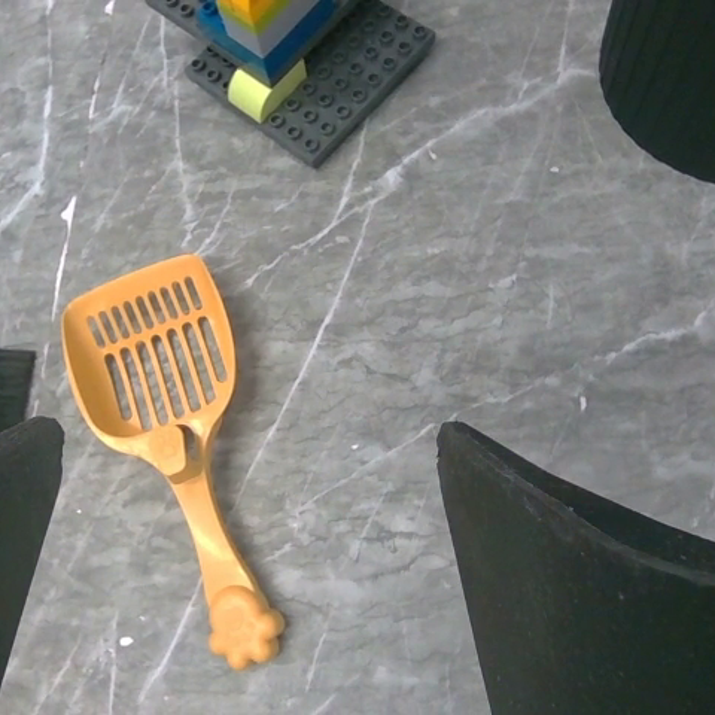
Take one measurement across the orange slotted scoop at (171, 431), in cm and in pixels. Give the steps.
Actual size ≈ 24.1 cm
Edges: (127, 276), (240, 670)
Size in the image = √((240 - 127)² + (670 - 276)²) = 410 px
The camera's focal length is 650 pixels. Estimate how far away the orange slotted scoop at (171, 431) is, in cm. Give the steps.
Depth = focal length × actual size / size in the image = 650 × 24.1 / 410 = 38.2 cm
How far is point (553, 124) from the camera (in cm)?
42.0
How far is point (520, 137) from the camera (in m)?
0.422
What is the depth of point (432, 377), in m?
0.382
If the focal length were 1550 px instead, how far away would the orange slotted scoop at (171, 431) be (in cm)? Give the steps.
Depth = focal length × actual size / size in the image = 1550 × 24.1 / 410 = 91.1 cm
